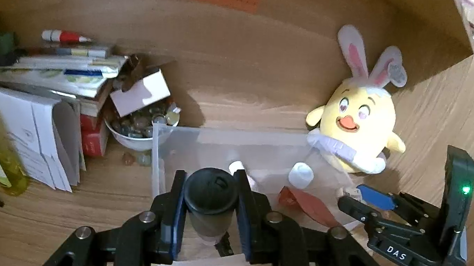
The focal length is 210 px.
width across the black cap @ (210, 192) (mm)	27
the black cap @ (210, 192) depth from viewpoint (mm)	100
